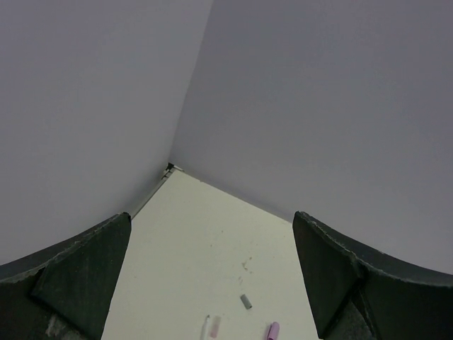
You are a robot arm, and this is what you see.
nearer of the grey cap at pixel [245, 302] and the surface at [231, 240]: the grey cap at pixel [245, 302]
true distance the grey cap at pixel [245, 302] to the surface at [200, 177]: 42.1 cm
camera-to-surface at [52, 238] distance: 44.8 cm
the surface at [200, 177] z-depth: 90.0 cm
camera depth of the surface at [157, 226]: 68.3 cm
